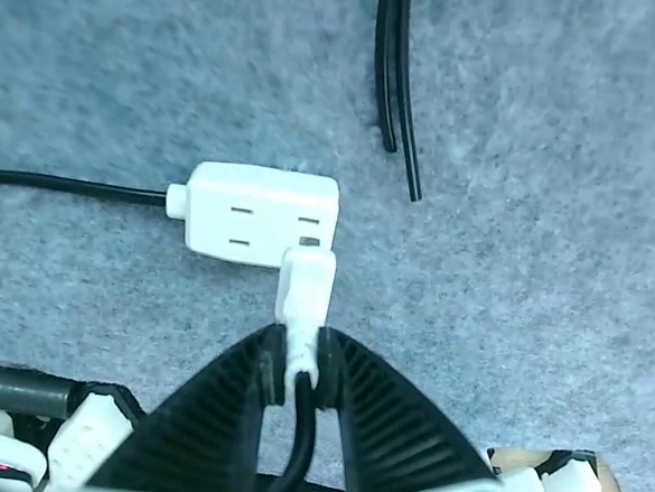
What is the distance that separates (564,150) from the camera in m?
0.175

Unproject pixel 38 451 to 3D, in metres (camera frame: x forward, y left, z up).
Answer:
(0.213, 0.120, -0.086)

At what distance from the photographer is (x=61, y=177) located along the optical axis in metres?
0.178

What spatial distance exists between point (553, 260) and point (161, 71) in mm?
157

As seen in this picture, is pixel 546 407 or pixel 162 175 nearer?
pixel 162 175

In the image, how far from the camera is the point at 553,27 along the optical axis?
157 millimetres

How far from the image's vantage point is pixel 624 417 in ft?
0.766

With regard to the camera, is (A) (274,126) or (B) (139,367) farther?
(B) (139,367)

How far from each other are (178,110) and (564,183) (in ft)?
0.448

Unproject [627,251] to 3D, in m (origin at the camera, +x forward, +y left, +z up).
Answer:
(0.194, -0.116, -0.002)

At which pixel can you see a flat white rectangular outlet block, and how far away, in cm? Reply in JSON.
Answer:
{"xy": [252, 212], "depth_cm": 16.7}

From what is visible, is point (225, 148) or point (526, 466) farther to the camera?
point (526, 466)

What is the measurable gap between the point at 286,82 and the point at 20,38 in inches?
3.22

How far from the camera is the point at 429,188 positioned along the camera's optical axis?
181mm

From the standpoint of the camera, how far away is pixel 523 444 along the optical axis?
0.240m

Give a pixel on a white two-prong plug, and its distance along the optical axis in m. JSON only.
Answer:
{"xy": [305, 290], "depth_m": 0.139}

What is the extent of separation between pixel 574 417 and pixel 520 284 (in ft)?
0.269

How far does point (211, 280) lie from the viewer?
0.199 metres

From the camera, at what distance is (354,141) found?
174 millimetres
